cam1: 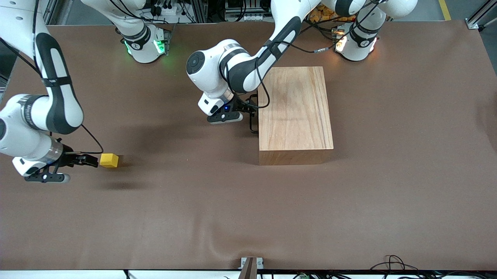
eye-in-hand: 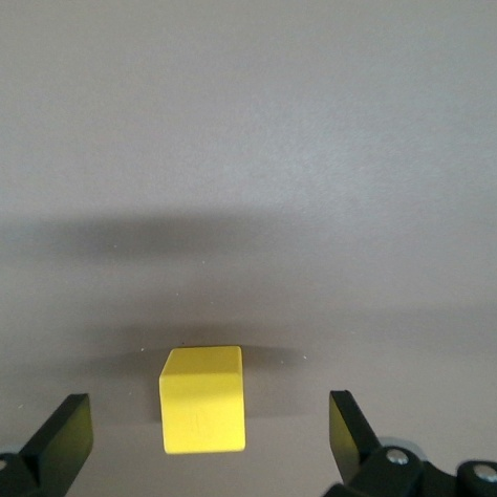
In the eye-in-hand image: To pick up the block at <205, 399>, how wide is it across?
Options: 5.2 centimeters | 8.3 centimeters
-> 5.2 centimeters
